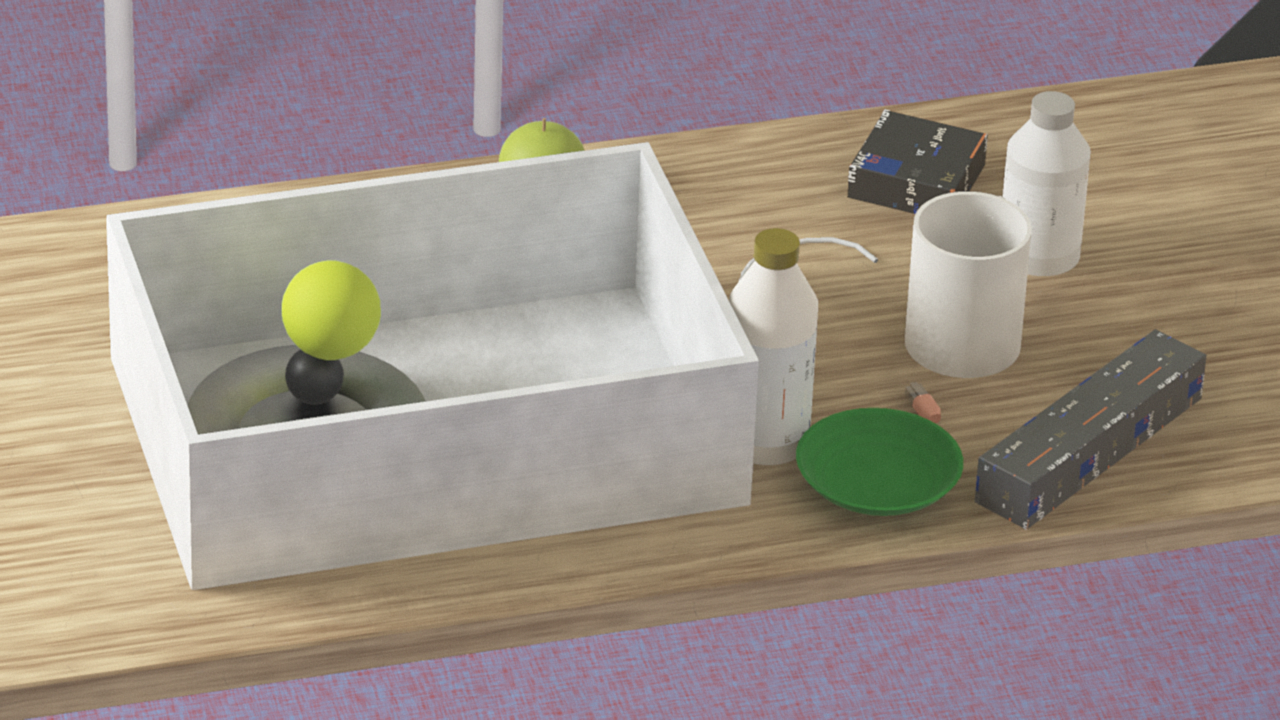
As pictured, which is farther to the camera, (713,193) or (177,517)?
(713,193)

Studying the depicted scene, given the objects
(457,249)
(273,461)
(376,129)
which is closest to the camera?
(273,461)

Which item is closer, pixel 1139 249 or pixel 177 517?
pixel 177 517

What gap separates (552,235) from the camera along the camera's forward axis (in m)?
3.717

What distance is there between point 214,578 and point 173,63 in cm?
222.1

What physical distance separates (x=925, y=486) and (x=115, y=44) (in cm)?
198.2

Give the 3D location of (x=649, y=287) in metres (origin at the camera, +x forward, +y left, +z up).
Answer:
(3.725, -0.007, 0.050)

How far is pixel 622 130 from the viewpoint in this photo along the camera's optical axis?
5572mm

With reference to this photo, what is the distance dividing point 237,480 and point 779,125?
26.15 inches

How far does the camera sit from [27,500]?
355.3 cm

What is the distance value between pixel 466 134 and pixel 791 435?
1.997m

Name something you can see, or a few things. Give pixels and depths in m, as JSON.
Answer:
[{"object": "box", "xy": [1089, 429], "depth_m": 3.589}, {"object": "ball", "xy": [331, 310], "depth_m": 3.569}]

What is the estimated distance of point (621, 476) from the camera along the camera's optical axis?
3.528 m

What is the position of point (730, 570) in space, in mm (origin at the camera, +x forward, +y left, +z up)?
(3518, -59, -138)

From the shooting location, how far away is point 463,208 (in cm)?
368.2

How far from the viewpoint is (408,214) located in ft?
12.045

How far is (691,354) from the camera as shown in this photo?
3639mm

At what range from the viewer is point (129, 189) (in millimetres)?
5457
